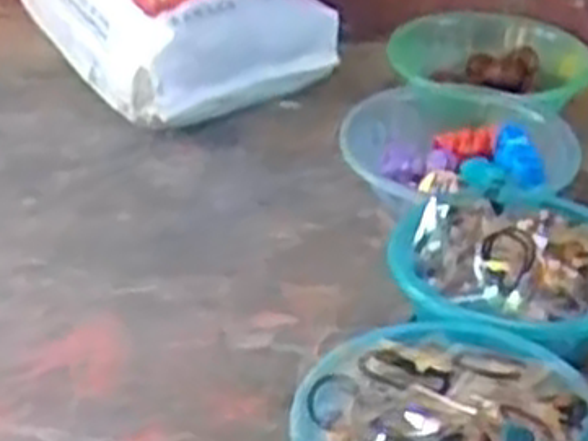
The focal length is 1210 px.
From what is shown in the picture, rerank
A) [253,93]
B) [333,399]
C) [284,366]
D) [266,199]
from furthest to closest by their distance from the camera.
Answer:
1. [253,93]
2. [266,199]
3. [284,366]
4. [333,399]

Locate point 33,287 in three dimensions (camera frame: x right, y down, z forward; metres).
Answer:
(-0.237, 0.063, 1.150)

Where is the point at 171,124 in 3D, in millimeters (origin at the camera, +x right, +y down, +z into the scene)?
(-136, -107, 1408)

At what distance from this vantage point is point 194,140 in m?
1.440

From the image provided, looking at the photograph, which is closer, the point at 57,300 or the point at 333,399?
the point at 333,399

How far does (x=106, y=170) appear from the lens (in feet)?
4.711

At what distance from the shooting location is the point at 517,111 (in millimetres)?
1385

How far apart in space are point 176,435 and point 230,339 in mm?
119

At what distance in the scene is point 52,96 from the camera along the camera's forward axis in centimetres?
148.6

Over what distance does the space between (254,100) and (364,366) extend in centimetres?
62.1

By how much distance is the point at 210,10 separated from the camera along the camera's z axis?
1.438m

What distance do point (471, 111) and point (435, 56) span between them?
0.724 feet

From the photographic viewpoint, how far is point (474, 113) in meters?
1.397

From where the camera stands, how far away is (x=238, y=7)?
146.0 centimetres

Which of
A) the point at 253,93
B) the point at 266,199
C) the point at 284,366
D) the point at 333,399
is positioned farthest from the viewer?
the point at 253,93

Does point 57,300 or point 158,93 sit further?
point 158,93

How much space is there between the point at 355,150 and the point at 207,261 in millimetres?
213

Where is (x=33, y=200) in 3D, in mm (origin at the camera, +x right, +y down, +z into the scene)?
(-263, -18, 1282)

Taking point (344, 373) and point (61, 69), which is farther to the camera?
point (61, 69)

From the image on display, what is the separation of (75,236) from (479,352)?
0.486 meters

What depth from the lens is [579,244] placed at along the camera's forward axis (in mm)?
1072

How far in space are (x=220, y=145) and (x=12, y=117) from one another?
240 millimetres

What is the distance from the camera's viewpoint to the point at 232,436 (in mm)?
985
